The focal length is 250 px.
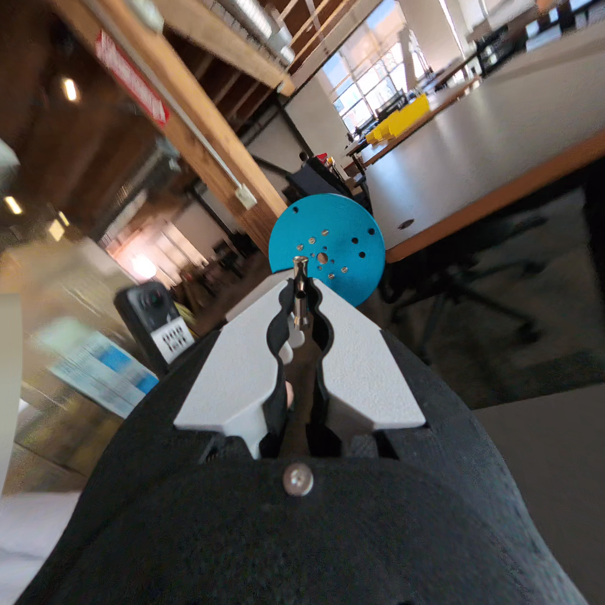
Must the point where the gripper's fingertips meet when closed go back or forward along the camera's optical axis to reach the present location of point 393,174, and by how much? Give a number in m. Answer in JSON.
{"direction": "forward", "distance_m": 0.795}

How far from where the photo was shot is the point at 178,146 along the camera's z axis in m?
1.58

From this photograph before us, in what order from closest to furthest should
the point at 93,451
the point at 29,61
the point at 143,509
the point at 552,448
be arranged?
the point at 143,509 < the point at 552,448 < the point at 93,451 < the point at 29,61

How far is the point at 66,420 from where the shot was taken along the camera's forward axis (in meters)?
1.79

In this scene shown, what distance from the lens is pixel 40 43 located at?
218.8cm

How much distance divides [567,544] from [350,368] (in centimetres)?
20.7

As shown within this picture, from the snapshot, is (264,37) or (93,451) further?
(264,37)

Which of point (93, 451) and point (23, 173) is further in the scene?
point (23, 173)

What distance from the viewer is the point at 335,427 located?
72 mm

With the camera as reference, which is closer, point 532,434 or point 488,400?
point 532,434

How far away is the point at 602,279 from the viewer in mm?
548

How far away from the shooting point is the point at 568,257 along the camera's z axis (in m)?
1.11

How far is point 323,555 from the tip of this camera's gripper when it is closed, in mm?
124

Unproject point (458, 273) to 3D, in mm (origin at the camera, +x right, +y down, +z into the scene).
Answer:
(718, -136, 1169)

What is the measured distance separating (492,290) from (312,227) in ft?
4.65

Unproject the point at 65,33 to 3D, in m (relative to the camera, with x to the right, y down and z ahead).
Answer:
(-2.031, -2.301, 2.172)

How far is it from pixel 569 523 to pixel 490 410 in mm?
83

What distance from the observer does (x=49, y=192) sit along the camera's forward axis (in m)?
4.01

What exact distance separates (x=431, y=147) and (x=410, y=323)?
2.827ft

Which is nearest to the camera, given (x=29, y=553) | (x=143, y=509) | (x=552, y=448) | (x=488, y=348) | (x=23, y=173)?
(x=143, y=509)

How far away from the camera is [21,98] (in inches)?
99.54

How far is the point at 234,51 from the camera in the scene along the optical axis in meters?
3.54

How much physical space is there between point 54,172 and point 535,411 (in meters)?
5.76

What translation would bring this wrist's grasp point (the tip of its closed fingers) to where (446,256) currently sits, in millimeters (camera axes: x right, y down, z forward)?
(508, -150, 736)

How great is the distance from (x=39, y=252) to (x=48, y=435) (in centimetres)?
140.5

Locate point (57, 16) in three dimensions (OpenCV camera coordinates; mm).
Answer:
(-2021, -2362, 2096)

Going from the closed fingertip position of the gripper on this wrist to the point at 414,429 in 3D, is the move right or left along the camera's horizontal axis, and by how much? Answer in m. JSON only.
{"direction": "right", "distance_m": 0.029}
